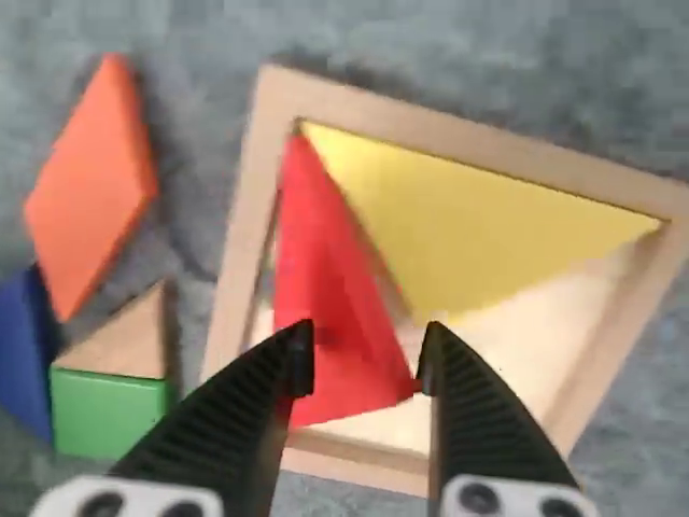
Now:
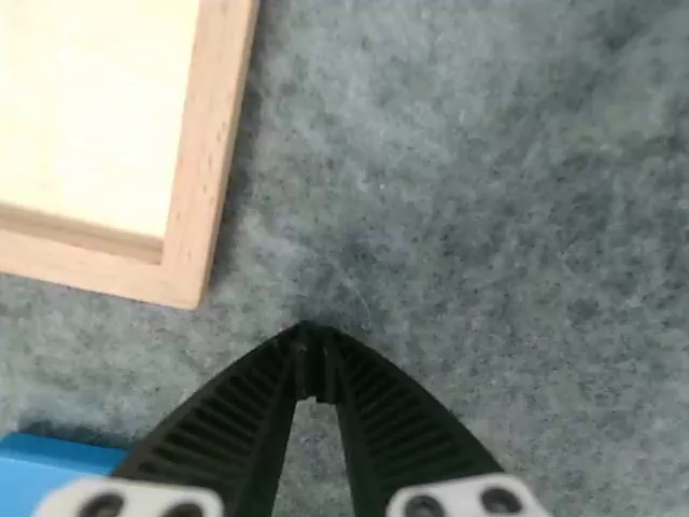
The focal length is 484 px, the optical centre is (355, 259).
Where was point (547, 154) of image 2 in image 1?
out of view
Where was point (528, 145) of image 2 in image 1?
out of view
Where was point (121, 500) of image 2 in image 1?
on the gripper
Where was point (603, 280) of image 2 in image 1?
out of view
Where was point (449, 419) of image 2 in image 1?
on the gripper
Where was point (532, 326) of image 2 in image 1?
out of view
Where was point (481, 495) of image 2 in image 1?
on the gripper
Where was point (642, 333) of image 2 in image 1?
out of view
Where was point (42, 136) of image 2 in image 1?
hidden
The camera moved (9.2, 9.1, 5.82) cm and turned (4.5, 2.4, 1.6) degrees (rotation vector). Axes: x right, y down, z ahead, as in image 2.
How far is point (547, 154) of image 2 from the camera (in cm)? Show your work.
In image 1: out of view, so can't triangulate
Depth by eye: about 10.6 cm
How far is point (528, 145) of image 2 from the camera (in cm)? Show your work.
In image 1: out of view, so can't triangulate
Depth by eye: about 10.5 cm
